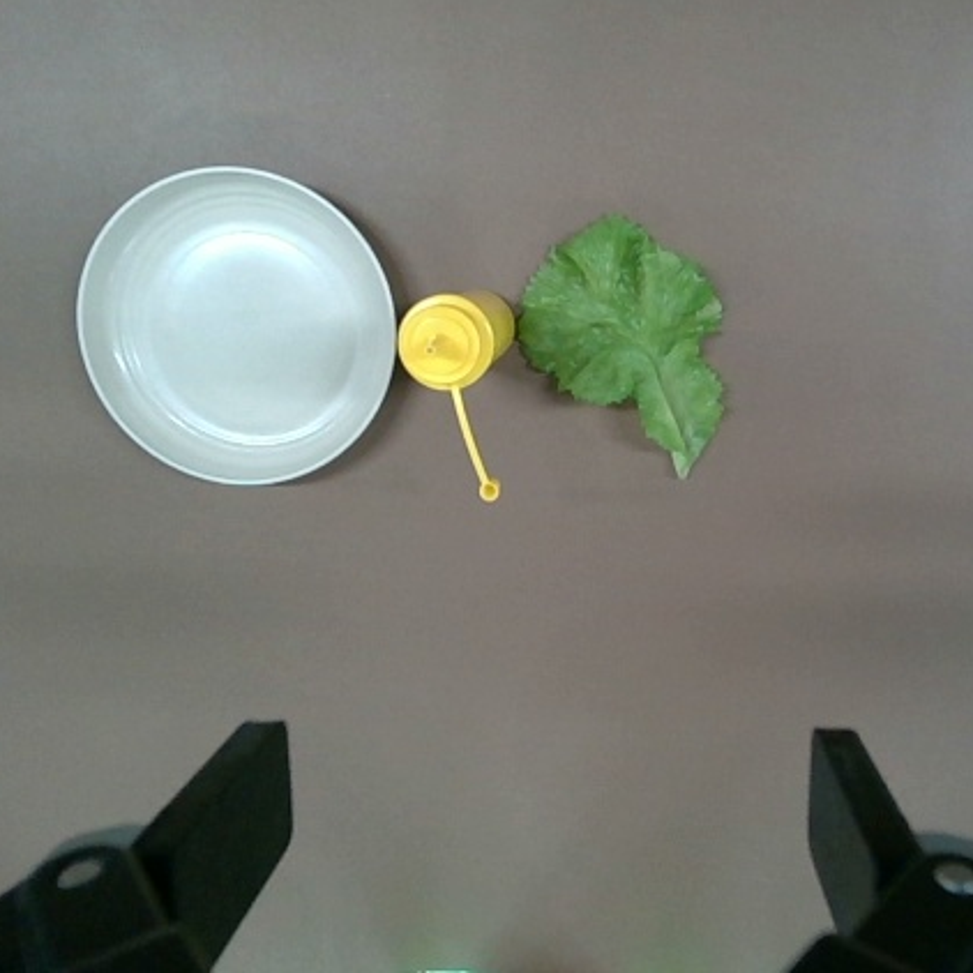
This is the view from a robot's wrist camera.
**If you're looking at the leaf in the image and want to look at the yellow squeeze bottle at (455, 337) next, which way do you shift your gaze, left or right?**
left

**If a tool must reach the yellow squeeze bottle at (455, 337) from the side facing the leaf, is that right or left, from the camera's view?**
right

